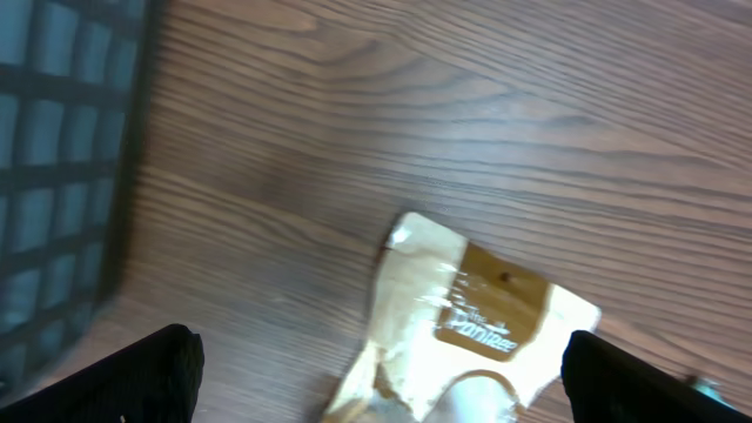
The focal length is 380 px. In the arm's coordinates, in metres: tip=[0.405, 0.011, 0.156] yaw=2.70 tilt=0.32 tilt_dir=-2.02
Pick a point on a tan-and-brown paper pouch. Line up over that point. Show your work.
Tan-and-brown paper pouch: at (474, 324)
Going straight down, the gripper lands at: (374, 231)
Gap right in the image ~ 0.063 m
Gap up in the image ~ -0.053 m
Image right, in the arm's axes = (cos(yaw), sin(yaw)) = (cos(2.70), sin(2.70)) = (-0.904, 0.427)
Image up, in the arm's axes = (-sin(yaw), cos(yaw)) = (-0.427, -0.904)
Move = gap right * image right + gap up * image up = 0.063 * (-0.904, 0.427) + (-0.053) * (-0.427, -0.904) = (-0.034, 0.075) m
Goal = tip + move = (0.405, 0.011) + (-0.034, 0.075) = (0.371, 0.086) m
Distance to move = sqrt((-0.034)**2 + 0.075**2) = 0.082 m
Lined up to begin with (within 0.02 m)? 0.082 >= 0.02, so no
